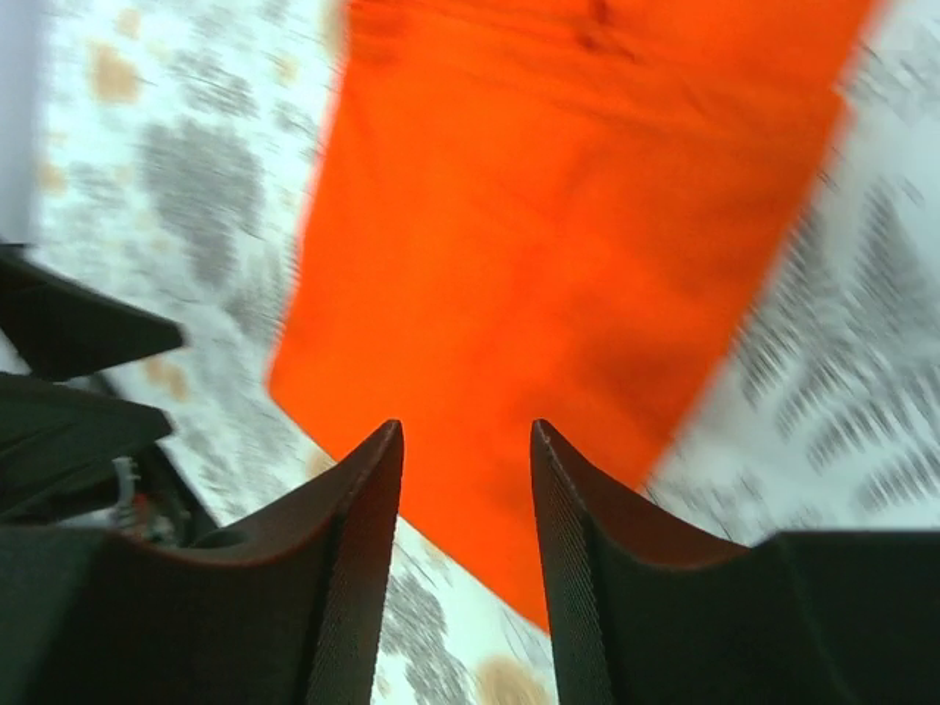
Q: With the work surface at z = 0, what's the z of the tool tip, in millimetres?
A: The drop is 84 millimeters.
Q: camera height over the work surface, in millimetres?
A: It's 197 millimeters up.
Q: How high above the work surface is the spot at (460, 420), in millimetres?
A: It's 18 millimeters up.
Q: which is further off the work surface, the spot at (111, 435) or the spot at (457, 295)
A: It's the spot at (111, 435).
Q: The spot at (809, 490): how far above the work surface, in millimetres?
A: It's 0 millimeters up.
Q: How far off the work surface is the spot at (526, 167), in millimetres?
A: It's 15 millimeters up.
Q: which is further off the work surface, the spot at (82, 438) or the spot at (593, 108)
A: It's the spot at (82, 438).
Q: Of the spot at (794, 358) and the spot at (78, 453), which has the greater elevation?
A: The spot at (78, 453) is higher.
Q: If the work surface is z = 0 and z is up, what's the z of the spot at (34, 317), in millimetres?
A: It's 107 millimeters up.
